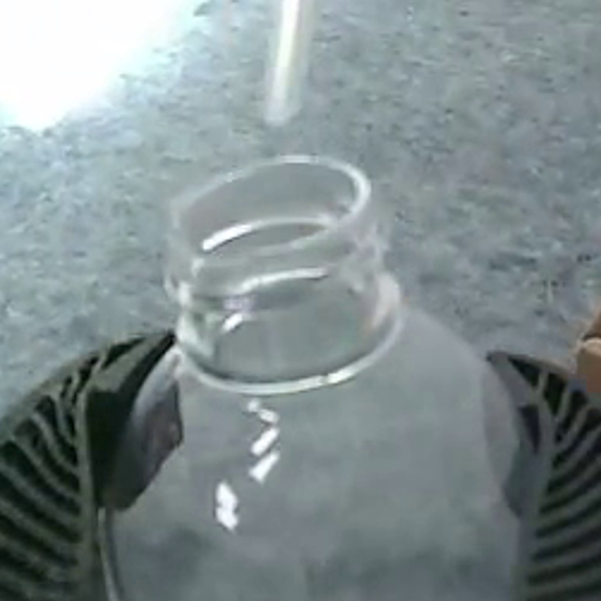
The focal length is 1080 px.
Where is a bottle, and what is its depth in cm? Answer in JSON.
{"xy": [281, 532], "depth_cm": 10.2}
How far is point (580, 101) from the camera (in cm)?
45.9
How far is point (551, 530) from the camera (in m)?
0.10
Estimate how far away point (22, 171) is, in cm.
40.5
